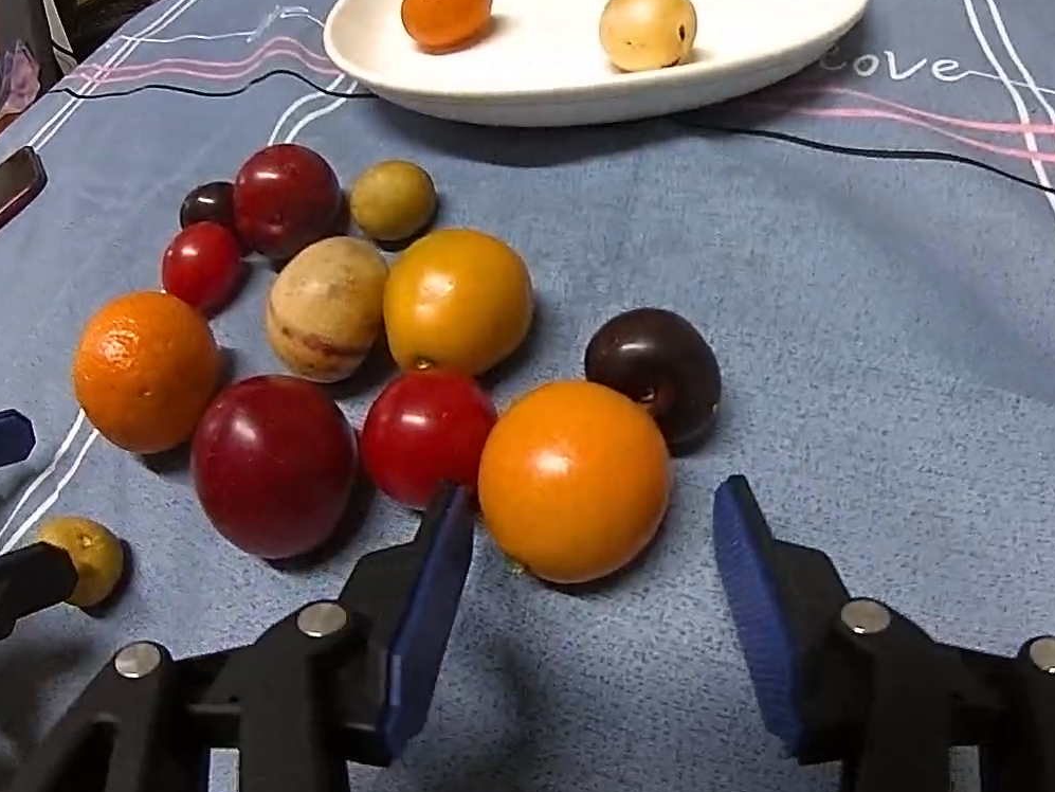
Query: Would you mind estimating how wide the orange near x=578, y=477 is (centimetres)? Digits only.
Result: 3.6
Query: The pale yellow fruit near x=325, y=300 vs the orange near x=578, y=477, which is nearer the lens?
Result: orange
